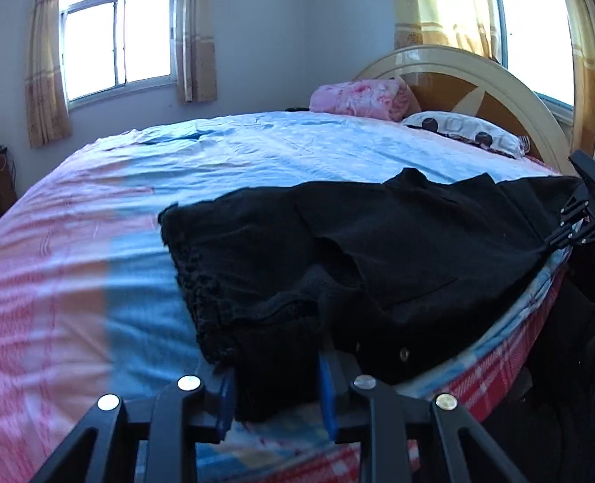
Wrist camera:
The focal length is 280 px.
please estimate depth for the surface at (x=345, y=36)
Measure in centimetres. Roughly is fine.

About 180 centimetres.

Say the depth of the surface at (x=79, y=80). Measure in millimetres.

The surface at (x=79, y=80) sits about 1407 millimetres away.

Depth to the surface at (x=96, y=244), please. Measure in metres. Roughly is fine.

About 0.21 metres.

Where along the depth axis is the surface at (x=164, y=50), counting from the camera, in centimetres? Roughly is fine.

It's about 170 centimetres away.

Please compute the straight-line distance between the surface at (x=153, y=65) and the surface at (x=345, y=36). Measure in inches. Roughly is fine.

About 64 inches.

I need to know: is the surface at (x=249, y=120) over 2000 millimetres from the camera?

no

